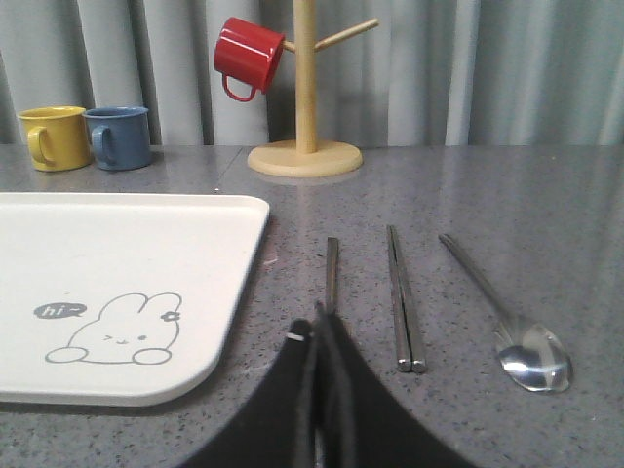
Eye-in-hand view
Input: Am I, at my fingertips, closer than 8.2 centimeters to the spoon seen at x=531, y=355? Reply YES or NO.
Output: NO
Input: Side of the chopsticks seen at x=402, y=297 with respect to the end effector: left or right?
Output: right
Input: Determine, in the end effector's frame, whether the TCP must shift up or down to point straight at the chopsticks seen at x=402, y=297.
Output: down
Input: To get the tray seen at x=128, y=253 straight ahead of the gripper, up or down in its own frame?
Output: down
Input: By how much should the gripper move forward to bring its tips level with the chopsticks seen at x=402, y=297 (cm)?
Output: 17.7 centimeters
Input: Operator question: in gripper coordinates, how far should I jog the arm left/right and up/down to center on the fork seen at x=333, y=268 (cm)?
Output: 1.3 centimeters to the right, 8.2 centimeters down
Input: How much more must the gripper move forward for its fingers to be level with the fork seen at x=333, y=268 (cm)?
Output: 21.6 centimeters
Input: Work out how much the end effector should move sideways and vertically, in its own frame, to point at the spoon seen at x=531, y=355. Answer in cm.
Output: 11.4 centimeters to the right, 8.5 centimeters down
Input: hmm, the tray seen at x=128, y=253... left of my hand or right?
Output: left
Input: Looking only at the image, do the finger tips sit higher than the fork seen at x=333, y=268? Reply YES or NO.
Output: NO
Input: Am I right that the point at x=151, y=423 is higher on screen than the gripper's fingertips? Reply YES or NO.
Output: NO
